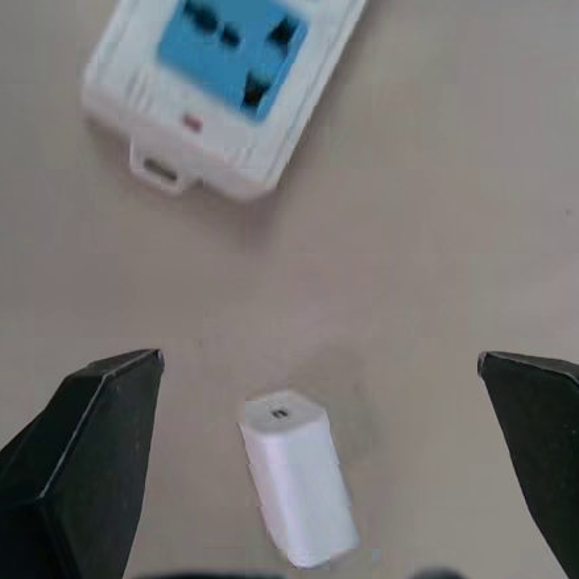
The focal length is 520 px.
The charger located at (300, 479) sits 17cm from the camera.
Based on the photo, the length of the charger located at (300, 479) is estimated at 6cm.
